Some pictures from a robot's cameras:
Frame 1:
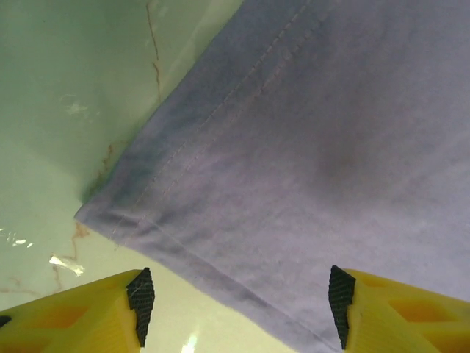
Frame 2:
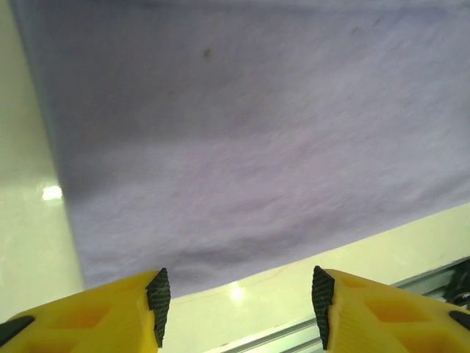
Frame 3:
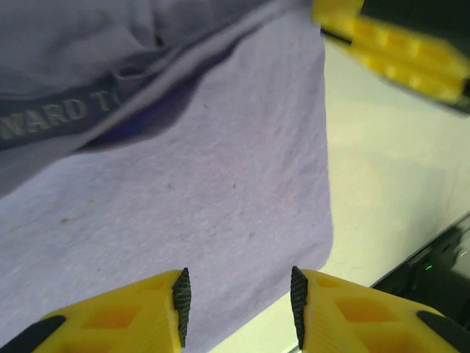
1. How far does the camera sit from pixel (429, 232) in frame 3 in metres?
approximately 0.37 m
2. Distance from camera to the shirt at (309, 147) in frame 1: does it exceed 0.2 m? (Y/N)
N
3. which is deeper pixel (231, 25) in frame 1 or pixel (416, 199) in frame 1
pixel (416, 199) in frame 1
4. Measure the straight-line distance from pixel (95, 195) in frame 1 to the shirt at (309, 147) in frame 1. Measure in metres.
approximately 0.08 m
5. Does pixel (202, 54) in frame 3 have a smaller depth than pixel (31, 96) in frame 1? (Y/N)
N
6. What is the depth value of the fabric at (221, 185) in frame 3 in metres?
approximately 0.18 m
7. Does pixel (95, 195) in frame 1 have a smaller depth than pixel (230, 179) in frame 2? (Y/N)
Y
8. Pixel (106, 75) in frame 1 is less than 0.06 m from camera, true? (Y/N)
N
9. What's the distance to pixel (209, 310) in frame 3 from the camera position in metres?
approximately 0.21 m
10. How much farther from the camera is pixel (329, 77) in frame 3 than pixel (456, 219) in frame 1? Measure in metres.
0.08 m
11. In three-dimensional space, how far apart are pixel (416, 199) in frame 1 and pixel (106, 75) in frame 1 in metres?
approximately 0.12 m
